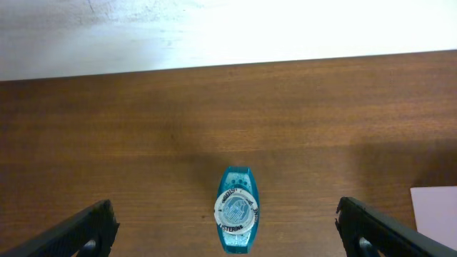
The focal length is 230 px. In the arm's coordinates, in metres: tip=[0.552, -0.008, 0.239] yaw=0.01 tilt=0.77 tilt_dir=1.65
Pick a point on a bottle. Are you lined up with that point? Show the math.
Bottle: at (237, 206)
Where the gripper would land if lowered vertically: (234, 208)
Error right in the image ~ 0.002 m
Error up in the image ~ 0.002 m
Image right, in the arm's axes = (cos(yaw), sin(yaw)) = (cos(0.01), sin(0.01)) = (1.000, 0.010)
Image up, in the arm's axes = (-sin(yaw), cos(yaw)) = (-0.010, 1.000)
Move = error right * image right + error up * image up = 0.002 * (1.000, 0.010) + 0.002 * (-0.010, 1.000) = (0.002, 0.002) m
Goal = tip + move = (0.552, -0.008) + (0.002, 0.002) = (0.554, -0.006) m
Length of the move = sqrt(0.002**2 + 0.002**2) = 0.003 m
Lined up (within 0.02 m)? 0.003 < 0.02, so yes
